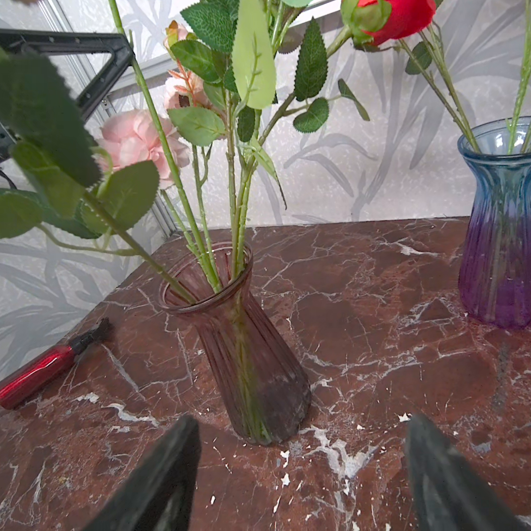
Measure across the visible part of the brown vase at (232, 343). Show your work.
True span ≈ 19.4 cm
Endpoints: (203, 277), (277, 442)
Span in the image = √((277 − 203)² + (442 − 277)²) = 181 px
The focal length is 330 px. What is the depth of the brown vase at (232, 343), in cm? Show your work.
Distance from the camera = focal length × true span / span in the image = 330 × 19.4 / 181 = 35.4 cm
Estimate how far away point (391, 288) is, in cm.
53.0
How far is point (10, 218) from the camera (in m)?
0.14
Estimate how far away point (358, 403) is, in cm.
39.4
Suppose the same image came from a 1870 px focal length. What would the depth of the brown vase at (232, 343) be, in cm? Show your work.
Distance from the camera = focal length × true span / span in the image = 1870 × 19.4 / 181 = 200.4 cm
